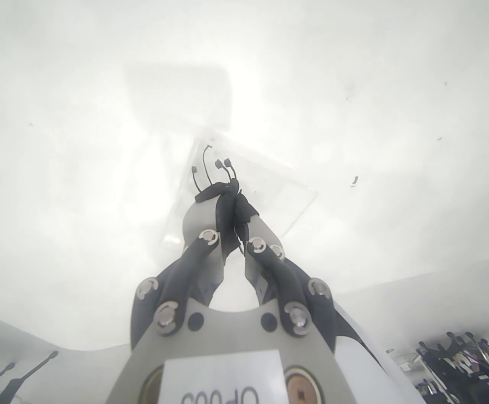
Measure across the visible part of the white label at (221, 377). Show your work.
Actual span: about 3.4 cm
Edges: (162, 377), (284, 377)
Apparent span = 284 - 162 = 122 px
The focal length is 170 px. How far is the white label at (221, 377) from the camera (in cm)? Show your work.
Distance from the camera = focal length * actual span / apparent span = 170 * 3.4 / 122 = 4.7 cm
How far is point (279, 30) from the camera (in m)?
0.109
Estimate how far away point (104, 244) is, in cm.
18.2
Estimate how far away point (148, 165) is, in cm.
14.4
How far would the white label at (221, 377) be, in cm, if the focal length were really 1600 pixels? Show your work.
Distance from the camera = focal length * actual span / apparent span = 1600 * 3.4 / 122 = 44.6 cm
